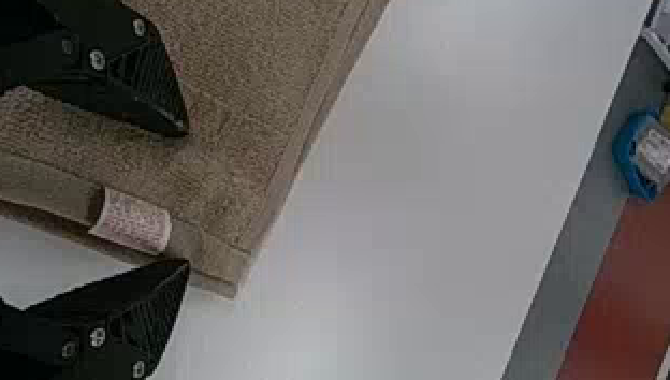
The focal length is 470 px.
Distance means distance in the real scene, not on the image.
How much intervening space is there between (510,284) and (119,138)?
25.8 centimetres

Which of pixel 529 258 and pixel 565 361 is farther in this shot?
pixel 565 361

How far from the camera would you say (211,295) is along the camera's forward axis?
0.714 feet

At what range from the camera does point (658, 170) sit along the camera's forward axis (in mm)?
1682

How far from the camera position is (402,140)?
257 millimetres

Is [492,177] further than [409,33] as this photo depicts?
Yes

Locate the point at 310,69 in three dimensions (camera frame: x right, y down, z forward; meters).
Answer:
(-0.011, -0.056, 0.217)

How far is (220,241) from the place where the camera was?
0.668 ft

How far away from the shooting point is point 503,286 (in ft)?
1.03

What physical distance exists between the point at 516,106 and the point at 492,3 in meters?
0.07

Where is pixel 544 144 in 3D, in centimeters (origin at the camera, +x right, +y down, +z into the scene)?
(14.3, -3.1, 31.3)

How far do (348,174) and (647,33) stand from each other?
73.61 inches

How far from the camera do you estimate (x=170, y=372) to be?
21.3 centimetres

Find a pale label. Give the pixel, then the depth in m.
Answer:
[132,222], 0.178 m

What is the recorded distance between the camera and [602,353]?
1.91 meters

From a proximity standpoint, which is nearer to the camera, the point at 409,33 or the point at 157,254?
the point at 157,254

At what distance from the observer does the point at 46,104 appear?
0.545 ft

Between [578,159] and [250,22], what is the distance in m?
0.26

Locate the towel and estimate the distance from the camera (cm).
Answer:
(245, 69), 20.2 cm
